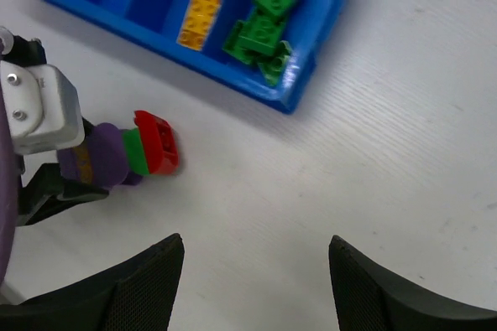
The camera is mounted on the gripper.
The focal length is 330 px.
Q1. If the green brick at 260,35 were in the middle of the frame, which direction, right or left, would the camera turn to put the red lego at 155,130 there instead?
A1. left

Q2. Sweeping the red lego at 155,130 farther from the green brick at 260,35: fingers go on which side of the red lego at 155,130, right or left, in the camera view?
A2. right

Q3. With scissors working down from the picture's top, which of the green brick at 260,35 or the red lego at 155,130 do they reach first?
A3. the green brick

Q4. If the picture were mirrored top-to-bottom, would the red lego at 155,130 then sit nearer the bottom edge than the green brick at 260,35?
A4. no

